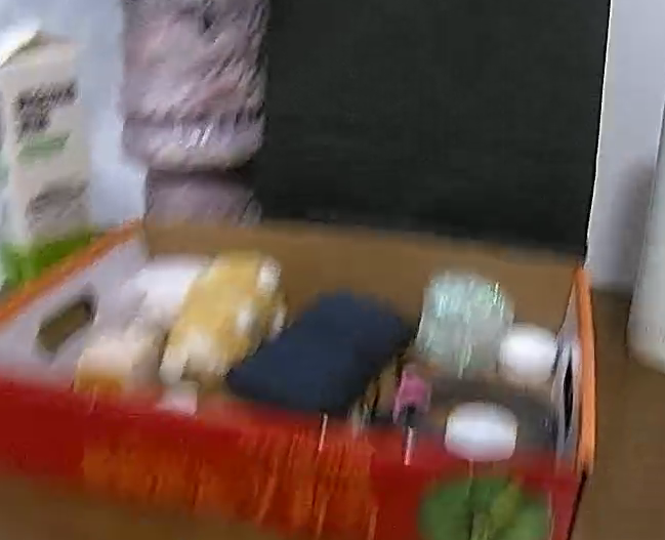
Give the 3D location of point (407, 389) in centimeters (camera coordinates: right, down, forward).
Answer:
(4.3, 6.9, 43.9)

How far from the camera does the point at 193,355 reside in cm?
45.0

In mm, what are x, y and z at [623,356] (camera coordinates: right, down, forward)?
(210, 58, 521)

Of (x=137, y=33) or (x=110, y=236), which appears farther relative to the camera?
(x=137, y=33)

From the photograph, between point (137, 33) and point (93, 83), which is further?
point (93, 83)

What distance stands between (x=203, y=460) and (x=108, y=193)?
1.726 ft

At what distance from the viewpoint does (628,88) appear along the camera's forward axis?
0.590 m

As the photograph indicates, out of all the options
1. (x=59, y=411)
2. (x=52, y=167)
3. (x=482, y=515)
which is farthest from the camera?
(x=52, y=167)

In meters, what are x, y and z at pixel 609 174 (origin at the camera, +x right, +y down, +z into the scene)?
(0.234, -0.087, 0.621)

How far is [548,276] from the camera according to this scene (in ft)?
1.621

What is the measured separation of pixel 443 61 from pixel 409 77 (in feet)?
0.092

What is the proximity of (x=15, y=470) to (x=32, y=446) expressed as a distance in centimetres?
3.0

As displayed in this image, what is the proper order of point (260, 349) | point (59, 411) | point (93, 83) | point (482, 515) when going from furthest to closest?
1. point (93, 83)
2. point (260, 349)
3. point (59, 411)
4. point (482, 515)

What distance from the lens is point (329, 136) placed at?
0.579m

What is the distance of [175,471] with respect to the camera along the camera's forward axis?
0.345 m

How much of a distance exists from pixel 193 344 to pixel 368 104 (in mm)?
228

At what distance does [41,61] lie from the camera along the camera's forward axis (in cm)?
55.0

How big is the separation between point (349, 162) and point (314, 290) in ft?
0.354

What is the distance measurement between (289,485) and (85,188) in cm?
37.9

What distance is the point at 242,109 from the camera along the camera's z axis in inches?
24.05

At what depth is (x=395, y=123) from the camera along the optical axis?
1.833 feet

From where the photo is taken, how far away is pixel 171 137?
1.984 ft

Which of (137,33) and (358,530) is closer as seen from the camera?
(358,530)
